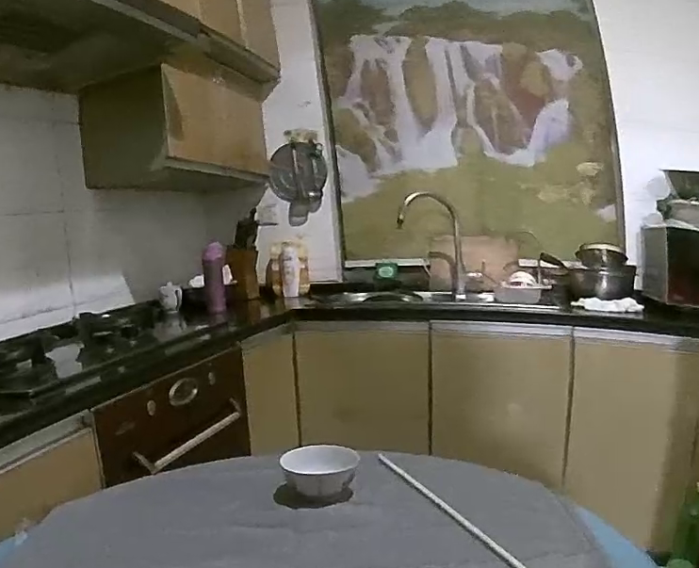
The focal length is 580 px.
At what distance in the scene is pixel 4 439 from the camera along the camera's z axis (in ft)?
2.285

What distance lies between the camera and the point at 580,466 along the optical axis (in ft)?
5.312

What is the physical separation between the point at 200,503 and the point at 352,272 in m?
1.655

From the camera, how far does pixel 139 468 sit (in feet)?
3.283

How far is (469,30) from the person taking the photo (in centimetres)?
221.8

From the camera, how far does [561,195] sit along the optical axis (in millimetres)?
2181

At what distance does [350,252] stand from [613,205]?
3.605ft

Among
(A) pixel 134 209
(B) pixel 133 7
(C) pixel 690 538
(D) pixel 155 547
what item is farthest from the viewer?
(A) pixel 134 209

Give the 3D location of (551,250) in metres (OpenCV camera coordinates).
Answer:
(0.792, -0.172, 2.197)

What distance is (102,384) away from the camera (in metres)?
0.927

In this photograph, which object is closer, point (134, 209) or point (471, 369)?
point (471, 369)

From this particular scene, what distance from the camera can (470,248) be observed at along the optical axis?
7.221 feet

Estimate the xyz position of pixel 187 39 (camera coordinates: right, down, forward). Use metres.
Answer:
(-0.398, -0.713, 1.490)

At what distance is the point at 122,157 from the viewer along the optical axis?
170.7 cm

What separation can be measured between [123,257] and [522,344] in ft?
4.386

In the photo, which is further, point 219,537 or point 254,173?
point 254,173

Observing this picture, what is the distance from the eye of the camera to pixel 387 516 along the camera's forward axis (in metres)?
0.757

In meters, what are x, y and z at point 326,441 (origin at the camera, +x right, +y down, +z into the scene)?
(-0.072, 0.509, 1.833)

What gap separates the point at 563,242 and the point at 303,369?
1.149 metres

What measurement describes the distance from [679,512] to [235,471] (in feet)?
4.730

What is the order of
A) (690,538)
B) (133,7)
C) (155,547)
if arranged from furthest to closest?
(690,538), (133,7), (155,547)

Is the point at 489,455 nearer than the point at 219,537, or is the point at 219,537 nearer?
the point at 219,537

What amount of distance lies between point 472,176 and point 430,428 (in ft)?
3.449
